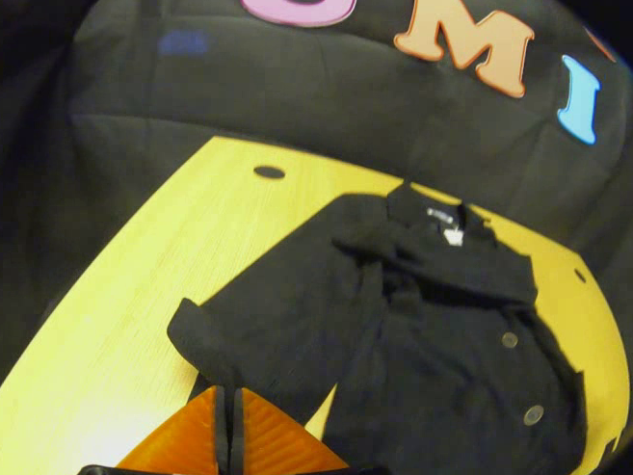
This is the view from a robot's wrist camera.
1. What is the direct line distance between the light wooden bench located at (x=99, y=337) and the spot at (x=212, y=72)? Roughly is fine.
Approximately 65cm
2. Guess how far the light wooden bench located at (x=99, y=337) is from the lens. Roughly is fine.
Approximately 17cm
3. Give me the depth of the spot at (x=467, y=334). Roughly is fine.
Approximately 27cm
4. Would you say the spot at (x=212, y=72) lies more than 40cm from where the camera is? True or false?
True
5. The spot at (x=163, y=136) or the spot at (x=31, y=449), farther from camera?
The spot at (x=163, y=136)
